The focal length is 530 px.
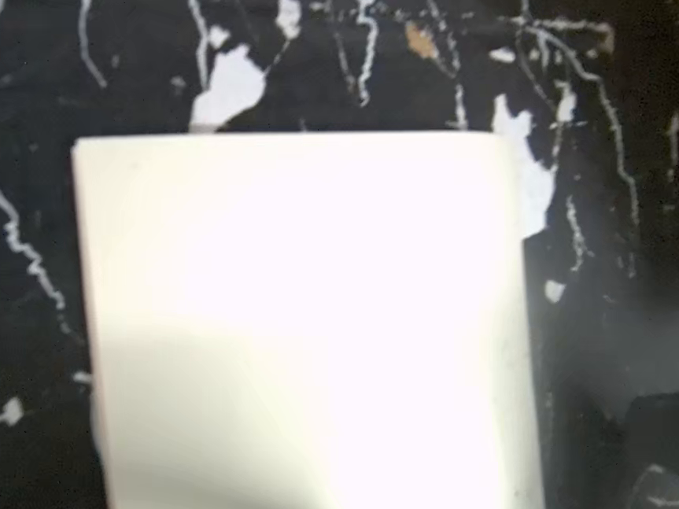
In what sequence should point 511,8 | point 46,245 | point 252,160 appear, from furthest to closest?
point 511,8, point 252,160, point 46,245

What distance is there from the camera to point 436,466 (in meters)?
0.12

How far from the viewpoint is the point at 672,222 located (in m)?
0.17

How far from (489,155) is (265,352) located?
0.07m

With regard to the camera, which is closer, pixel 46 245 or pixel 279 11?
pixel 46 245

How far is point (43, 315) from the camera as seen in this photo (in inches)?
3.38

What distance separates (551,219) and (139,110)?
104 mm

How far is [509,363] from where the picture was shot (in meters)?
0.14

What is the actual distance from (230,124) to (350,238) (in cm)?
3.4

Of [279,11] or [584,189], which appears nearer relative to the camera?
[279,11]

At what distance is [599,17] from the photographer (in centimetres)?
16.3

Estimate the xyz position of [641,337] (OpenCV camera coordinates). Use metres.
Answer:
(0.079, 0.022, 0.160)

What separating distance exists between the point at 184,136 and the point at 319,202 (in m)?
0.03

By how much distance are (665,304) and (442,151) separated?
0.08m

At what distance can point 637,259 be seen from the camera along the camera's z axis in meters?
0.16

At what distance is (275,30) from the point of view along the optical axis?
115 millimetres

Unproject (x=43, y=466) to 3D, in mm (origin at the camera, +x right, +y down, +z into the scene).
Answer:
(-52, 35, 83)

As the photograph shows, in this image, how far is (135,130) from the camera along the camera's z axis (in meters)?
0.10

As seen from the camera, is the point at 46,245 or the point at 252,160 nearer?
the point at 46,245

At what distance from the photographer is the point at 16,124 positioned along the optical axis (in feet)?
0.29

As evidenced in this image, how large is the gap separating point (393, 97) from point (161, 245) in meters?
0.06

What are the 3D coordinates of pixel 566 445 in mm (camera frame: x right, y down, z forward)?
(56, 46, 144)

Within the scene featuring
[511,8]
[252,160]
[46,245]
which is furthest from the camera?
[511,8]
